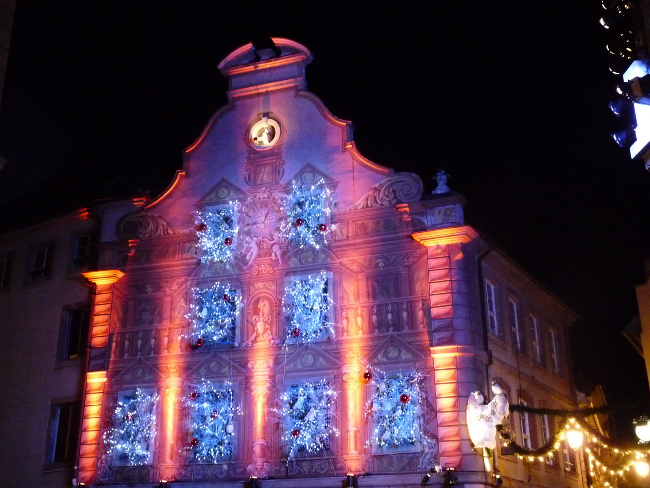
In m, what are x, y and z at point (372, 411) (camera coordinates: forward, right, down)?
(20.48, 1.23, 4.29)

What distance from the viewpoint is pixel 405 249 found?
21608 millimetres

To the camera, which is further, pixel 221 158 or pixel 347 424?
pixel 221 158

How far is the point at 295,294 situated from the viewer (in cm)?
2230

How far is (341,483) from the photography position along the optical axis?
19.9 m

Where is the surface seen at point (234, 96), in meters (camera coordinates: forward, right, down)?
(25.04, -2.81, -4.59)

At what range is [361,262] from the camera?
21912 mm

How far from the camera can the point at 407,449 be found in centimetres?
1991

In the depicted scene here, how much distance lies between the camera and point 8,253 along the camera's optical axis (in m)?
27.7

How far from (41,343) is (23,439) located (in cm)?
296

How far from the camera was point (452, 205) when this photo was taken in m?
21.4

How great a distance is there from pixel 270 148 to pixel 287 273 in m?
4.02

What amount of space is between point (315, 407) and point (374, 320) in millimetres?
2750

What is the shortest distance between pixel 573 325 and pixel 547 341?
4184 millimetres

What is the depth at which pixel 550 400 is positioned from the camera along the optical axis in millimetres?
27157

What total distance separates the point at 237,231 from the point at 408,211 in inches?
204

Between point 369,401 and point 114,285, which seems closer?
point 369,401

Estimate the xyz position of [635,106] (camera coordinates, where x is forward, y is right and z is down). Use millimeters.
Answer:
(13231, 5150, -2273)

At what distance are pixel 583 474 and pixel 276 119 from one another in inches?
660

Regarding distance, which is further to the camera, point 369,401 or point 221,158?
point 221,158

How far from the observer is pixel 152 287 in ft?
78.6
